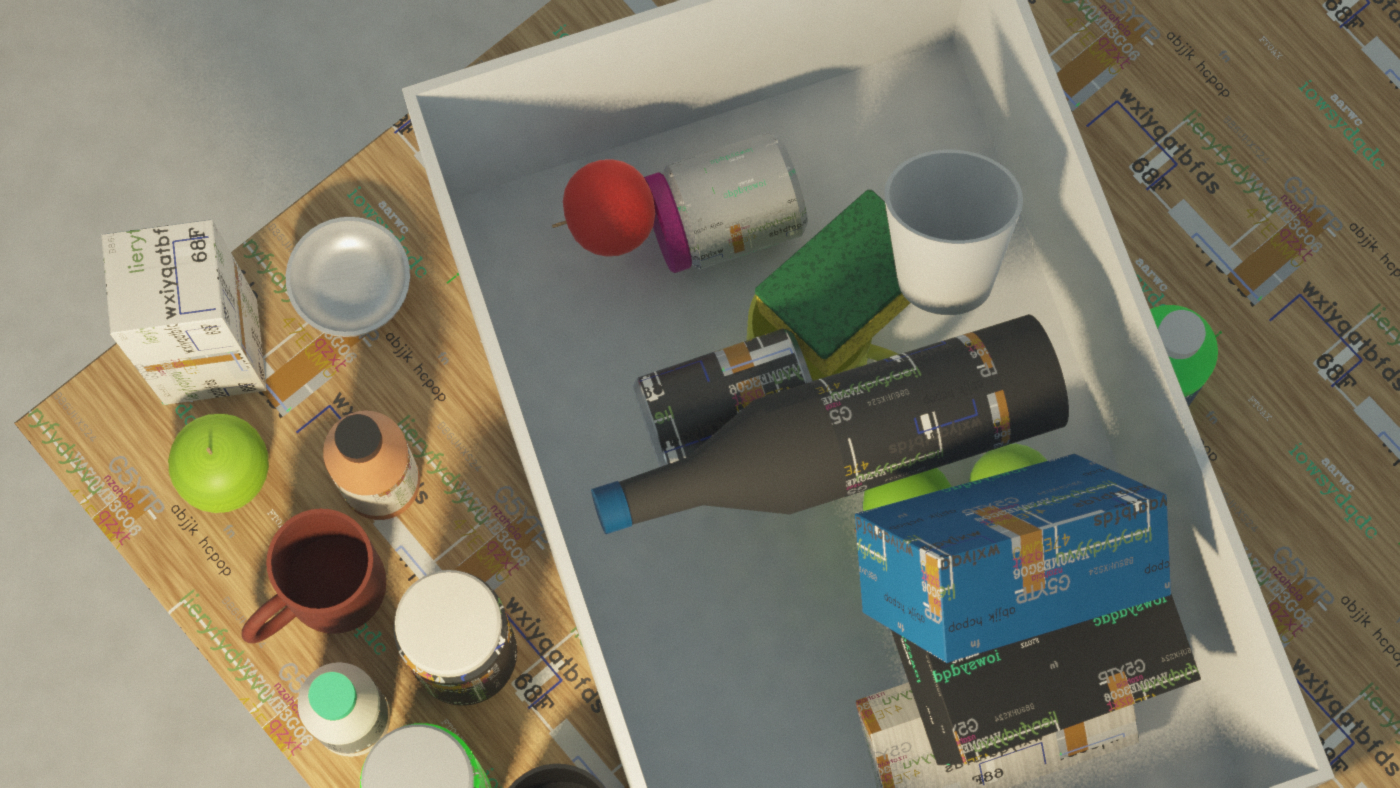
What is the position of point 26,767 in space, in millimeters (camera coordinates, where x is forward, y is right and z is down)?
(2694, -655, 363)

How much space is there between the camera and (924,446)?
1.73m

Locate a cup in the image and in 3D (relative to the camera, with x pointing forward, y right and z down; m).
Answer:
(950,212), at (1.807, 0.163, -0.118)

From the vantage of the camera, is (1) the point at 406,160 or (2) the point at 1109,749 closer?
(2) the point at 1109,749

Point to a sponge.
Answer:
[837,286]

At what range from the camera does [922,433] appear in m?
1.72

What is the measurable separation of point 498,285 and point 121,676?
0.93 meters

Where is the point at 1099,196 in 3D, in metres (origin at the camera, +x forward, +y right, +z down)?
(1.753, 0.253, -0.125)

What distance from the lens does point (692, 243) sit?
6.259 feet

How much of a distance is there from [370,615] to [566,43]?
42.1cm

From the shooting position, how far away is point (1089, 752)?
6.087ft

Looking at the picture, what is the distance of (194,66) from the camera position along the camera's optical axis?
2874mm

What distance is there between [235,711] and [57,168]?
597 mm

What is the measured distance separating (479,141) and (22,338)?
106.6 centimetres

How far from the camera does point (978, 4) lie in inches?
74.57

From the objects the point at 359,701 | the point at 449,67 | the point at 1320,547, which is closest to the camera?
the point at 359,701

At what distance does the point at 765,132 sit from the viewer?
199.3 cm

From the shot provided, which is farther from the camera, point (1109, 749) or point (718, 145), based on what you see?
point (718, 145)

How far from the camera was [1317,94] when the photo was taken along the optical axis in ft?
6.57
